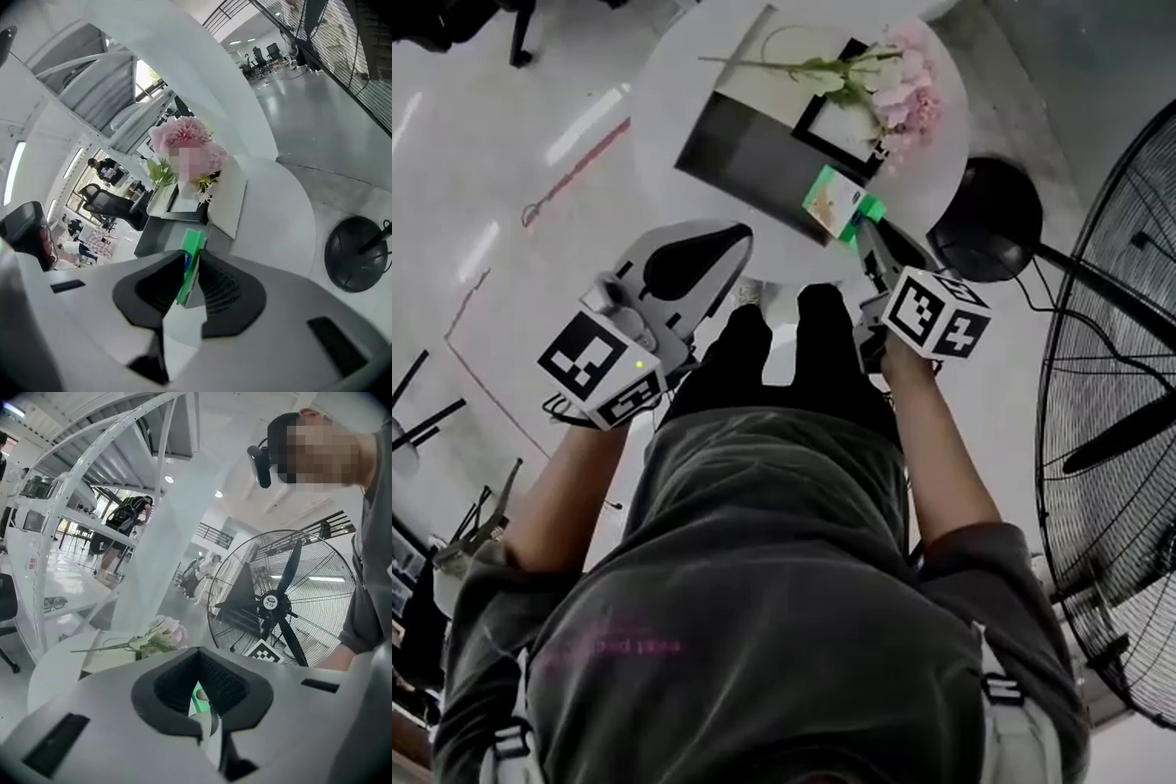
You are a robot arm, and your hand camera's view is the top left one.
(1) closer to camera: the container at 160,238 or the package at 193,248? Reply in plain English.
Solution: I'd say the package.
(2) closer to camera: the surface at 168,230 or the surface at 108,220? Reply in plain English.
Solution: I'd say the surface at 168,230.
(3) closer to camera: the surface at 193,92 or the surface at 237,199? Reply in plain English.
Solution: I'd say the surface at 237,199.
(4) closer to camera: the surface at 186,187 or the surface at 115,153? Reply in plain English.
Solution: I'd say the surface at 186,187.
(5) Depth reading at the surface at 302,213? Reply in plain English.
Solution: It's about 13.7 centimetres away.
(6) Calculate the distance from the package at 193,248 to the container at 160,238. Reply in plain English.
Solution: Around 25.0 centimetres, point to point.
